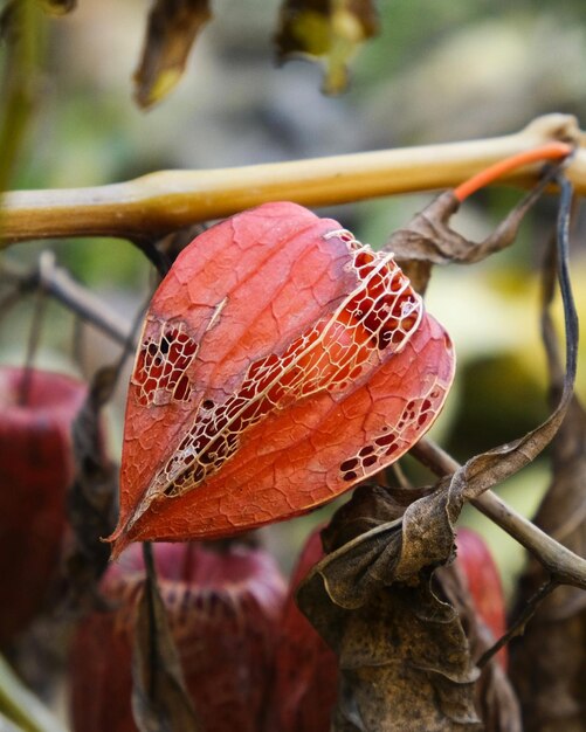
What's the grasp width for the blurred red fruit in background at [200, 629]? Don't use digits.
Answer:
four centimetres
How far is the red physalis husk at [273, 375] from where the picture was taken? Don't use digits.
Answer:
twenty-one centimetres
The red physalis husk at [273, 375]: how wide? Don't use digits.
Answer:
three centimetres
Looking at the picture, what's the actual width of the withered leaf at [401, 596]? Don't use digits.
Answer:
three centimetres
What's the depth to the withered leaf at [401, 596]? Don't use digits.
Answer:
twenty-three centimetres
What's the distance to the orange stem tip at [510, 166] from the camera position? Don't use digits.
Answer:
twenty-six centimetres
How long would the red physalis husk at [273, 375] be if I held it up to a ruler? Don't use digits.
Answer:
five centimetres
dist the withered leaf at [401, 596] to the blurred red fruit in background at [200, 629]? Don't use digits.
Answer:
seven centimetres
